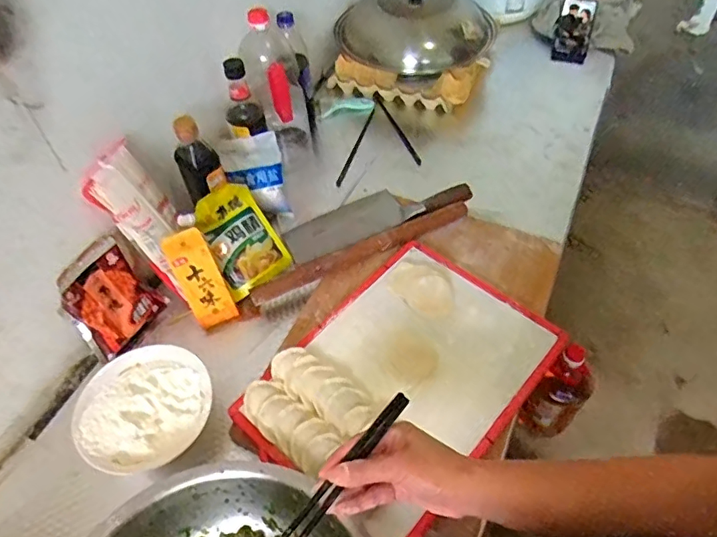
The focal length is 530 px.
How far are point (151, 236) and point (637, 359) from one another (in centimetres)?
144.3

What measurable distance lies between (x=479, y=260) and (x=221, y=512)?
1.688 ft

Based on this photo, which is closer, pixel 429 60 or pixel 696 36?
pixel 429 60

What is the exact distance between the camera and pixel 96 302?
2.455ft

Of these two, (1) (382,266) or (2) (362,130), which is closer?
(1) (382,266)

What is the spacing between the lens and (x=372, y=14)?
1122 mm

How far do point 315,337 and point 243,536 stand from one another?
261 mm

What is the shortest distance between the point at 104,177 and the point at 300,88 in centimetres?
38.9

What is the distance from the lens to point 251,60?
0.857 meters

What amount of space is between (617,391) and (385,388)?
1188 millimetres

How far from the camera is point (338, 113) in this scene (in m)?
1.143

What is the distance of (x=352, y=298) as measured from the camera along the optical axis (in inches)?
30.97

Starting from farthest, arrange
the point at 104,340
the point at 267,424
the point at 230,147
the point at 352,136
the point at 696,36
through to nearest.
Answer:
the point at 696,36
the point at 352,136
the point at 230,147
the point at 104,340
the point at 267,424

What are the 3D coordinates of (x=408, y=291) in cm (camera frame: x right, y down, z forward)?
(7.2, 3.3, 77.9)

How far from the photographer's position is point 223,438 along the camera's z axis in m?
0.703

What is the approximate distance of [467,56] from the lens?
1102 mm

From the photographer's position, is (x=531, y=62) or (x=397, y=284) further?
(x=531, y=62)

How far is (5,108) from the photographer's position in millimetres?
560

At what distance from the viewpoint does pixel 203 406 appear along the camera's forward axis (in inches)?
27.27

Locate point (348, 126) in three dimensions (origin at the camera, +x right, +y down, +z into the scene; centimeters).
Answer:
(-2.0, -29.4, 110.7)

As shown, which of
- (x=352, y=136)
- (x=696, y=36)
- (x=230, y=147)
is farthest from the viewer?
(x=696, y=36)

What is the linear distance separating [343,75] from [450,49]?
0.227 metres

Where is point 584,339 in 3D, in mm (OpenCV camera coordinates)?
(683, 214, 1616)
